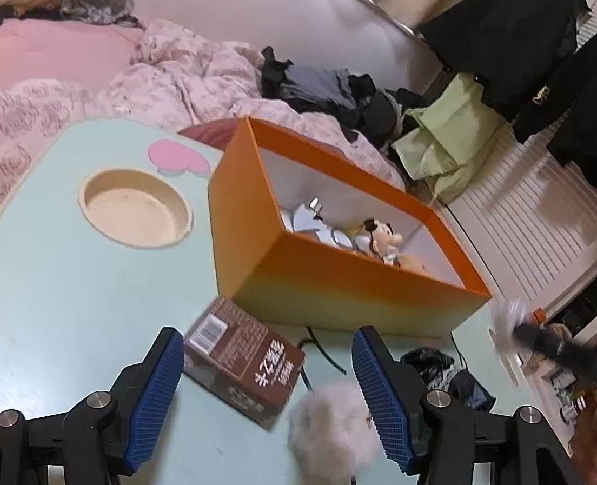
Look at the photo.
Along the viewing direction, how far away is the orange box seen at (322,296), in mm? 186 mm
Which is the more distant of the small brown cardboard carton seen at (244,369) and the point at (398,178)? the point at (398,178)
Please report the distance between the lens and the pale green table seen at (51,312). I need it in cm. 11.9 cm
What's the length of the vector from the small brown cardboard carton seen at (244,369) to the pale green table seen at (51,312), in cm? 9.3 cm
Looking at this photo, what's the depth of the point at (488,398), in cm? 17.4 cm
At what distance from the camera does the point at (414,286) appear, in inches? 8.0 in
